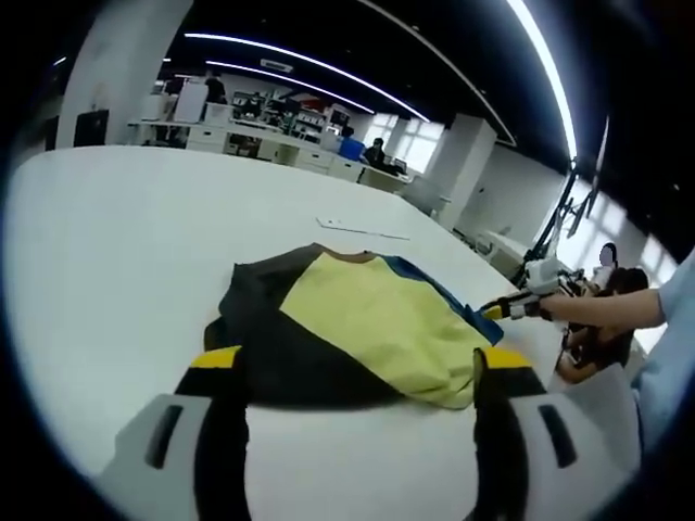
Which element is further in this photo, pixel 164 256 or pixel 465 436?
pixel 164 256

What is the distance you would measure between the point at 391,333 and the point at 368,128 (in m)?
7.51

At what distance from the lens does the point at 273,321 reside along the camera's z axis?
219 mm

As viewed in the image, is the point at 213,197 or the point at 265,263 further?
the point at 213,197

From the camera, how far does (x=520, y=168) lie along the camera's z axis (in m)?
3.83

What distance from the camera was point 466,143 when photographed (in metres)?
3.75

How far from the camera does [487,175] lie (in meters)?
4.54

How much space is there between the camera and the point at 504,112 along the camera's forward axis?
2.85 m

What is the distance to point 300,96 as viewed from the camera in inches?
212.46

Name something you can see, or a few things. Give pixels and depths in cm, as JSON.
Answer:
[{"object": "garment", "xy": [348, 331], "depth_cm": 24.9}]

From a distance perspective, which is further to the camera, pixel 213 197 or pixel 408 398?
pixel 213 197

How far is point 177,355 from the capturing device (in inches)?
5.85

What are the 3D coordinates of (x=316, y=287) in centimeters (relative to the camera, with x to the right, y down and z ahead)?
(-5.8, 4.5, 31.5)

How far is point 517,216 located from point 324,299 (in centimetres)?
507.4

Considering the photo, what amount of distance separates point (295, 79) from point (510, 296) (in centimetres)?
673.6

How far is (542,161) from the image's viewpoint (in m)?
3.38

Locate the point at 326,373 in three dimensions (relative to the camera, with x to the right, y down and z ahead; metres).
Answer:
(-0.029, 0.109, 0.189)

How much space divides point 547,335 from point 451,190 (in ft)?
13.22
